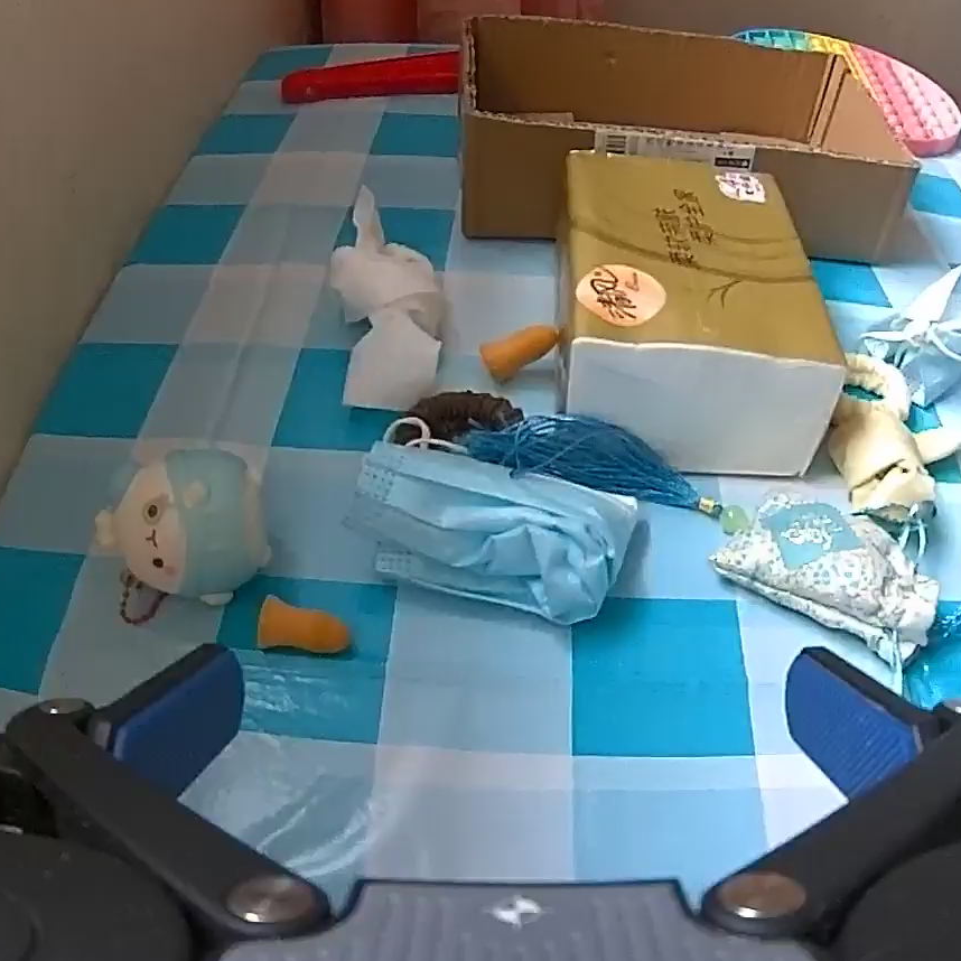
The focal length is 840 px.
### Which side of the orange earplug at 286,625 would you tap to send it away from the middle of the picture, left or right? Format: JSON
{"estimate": "right"}

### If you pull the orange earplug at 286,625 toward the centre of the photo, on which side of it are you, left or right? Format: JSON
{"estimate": "right"}

